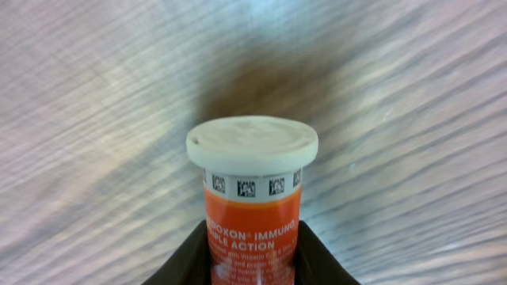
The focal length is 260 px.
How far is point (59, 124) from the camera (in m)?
0.129
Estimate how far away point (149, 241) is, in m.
0.148
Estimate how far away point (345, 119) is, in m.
0.120
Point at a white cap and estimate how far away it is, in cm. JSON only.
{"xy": [245, 146], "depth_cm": 7.0}
